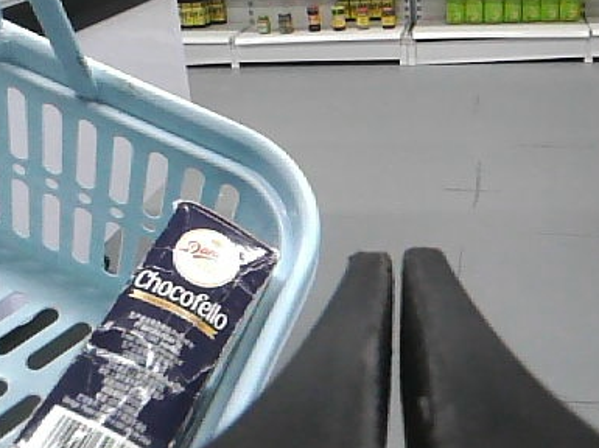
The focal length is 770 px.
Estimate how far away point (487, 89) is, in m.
3.437
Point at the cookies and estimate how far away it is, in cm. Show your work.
Pixel: (129, 381)
Edge pixels: (79, 353), (188, 431)
Size in the image = sqrt((188 - 79)^2 + (431 - 353)^2) = 134 px
Actual size: about 4.1 cm
Depth = focal length * actual size / size in the image = 770 * 4.1 / 134 = 23.6 cm
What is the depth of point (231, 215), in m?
0.310
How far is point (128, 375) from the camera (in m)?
0.236
